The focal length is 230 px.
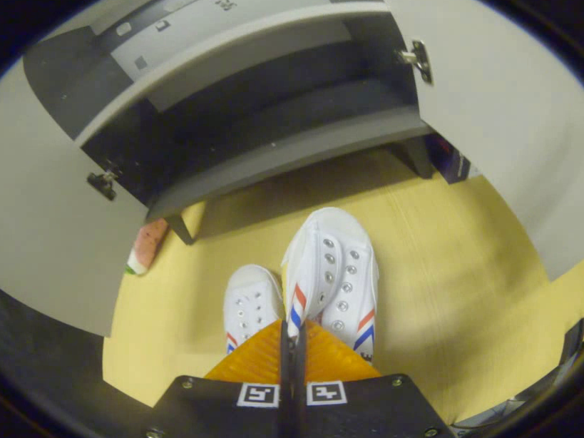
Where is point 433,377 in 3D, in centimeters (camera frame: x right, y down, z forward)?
(15.4, 19.0, 15.1)

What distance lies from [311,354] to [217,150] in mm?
400

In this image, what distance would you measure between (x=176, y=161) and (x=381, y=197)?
0.423m

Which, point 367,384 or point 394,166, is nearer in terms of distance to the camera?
point 367,384

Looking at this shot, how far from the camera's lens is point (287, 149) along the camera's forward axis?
30.5 cm

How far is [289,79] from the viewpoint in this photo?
48.0cm

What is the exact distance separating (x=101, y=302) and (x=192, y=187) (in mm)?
232

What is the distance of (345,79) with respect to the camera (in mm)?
479

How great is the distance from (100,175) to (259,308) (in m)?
0.305

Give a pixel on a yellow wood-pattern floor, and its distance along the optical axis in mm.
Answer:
[460, 287], 207 mm

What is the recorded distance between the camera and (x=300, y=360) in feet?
0.299

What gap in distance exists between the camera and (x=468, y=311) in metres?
0.185

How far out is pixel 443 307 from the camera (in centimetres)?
20.2

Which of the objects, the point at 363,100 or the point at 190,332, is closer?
the point at 190,332

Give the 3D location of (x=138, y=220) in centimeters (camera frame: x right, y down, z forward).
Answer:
(-23.3, -0.1, 29.2)

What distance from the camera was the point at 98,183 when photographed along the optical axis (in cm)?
23.0

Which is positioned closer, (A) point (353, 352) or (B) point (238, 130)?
(A) point (353, 352)

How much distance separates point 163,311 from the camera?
1.079 feet
